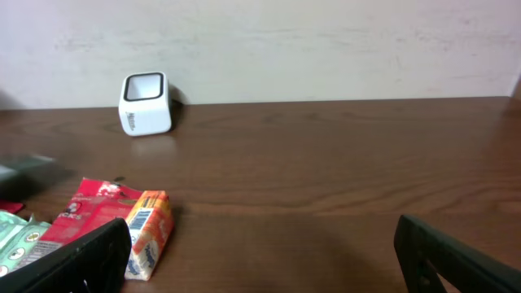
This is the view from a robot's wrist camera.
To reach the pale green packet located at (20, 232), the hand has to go left.
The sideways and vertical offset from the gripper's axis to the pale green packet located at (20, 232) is 25.0 centimetres left and 12.6 centimetres down.
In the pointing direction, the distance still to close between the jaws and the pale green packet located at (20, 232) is 13.9 centimetres.
